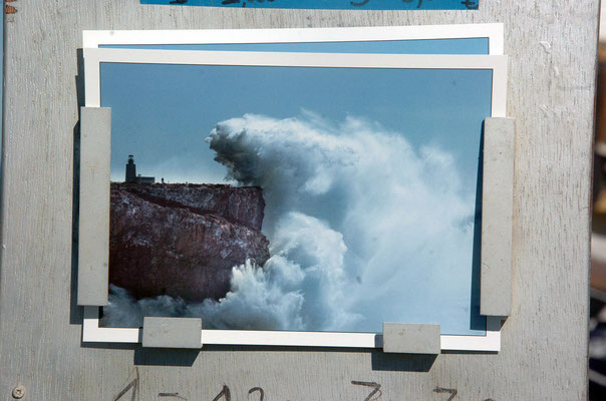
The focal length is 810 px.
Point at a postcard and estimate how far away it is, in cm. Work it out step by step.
Position in the image: (296, 190)
Edge pixels: (112, 181), (477, 199)
Apparent size = sqrt((477 - 112)**2 + (199 - 181)**2) = 365 px
Actual size ~ 13.3 cm
Distance from the camera = focal length * actual size / apparent size = 810 * 13.3 / 365 = 29.5 cm
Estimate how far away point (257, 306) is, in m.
0.297
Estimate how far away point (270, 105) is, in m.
0.296
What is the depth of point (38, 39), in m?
0.298
